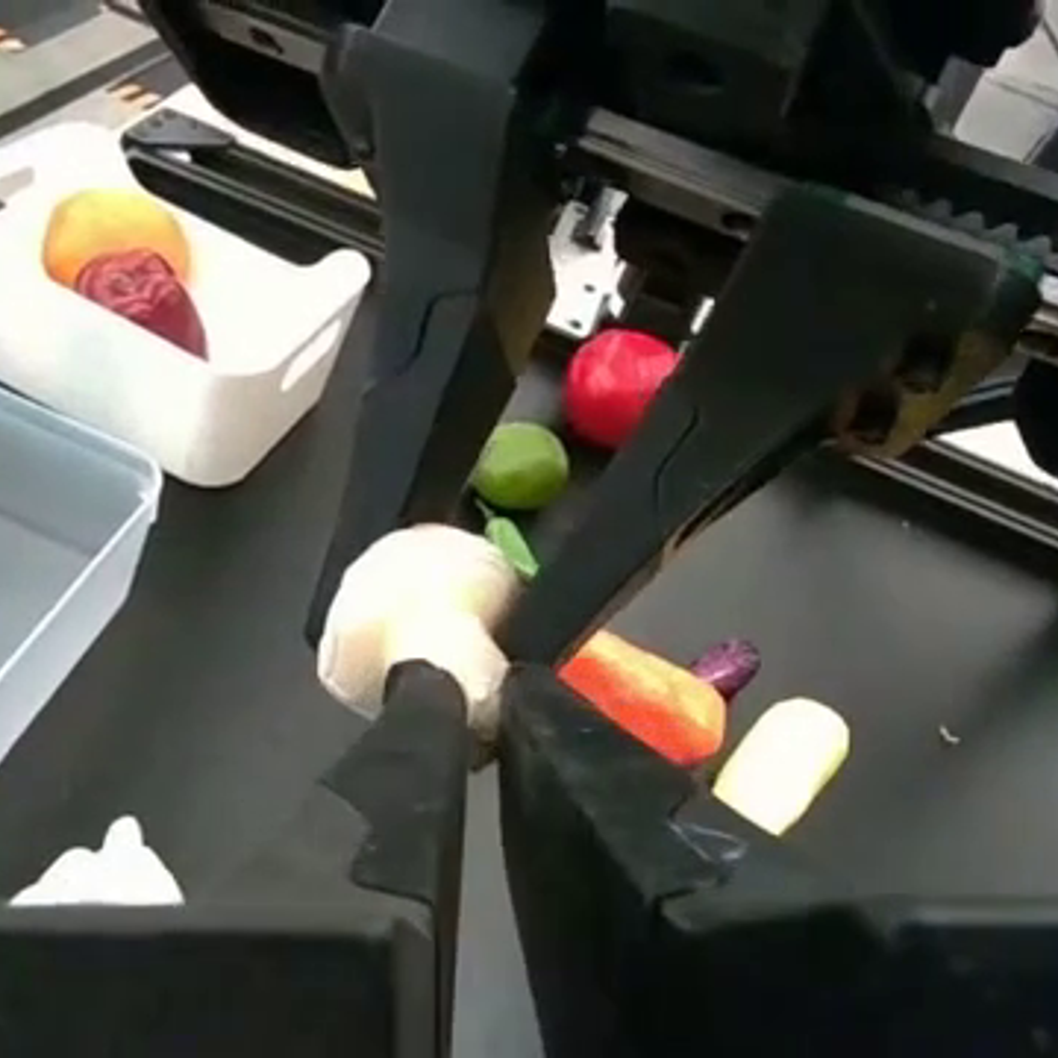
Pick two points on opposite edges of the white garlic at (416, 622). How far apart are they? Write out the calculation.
Actual size ≈ 2.1 cm
Edge pixels: (331, 607), (493, 636)
Size in pixels = √((493 - 331)² + (636 - 607)²) = 165 px
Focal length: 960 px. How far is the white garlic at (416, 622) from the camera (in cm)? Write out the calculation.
Distance = focal length × actual size / size in pixels = 960 × 2.1 / 165 = 12.2 cm
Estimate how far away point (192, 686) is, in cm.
39.9
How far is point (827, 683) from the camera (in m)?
0.495
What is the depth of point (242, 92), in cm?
16.9
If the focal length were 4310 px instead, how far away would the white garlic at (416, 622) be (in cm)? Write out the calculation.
Distance = focal length × actual size / size in pixels = 4310 × 2.1 / 165 = 54.9 cm
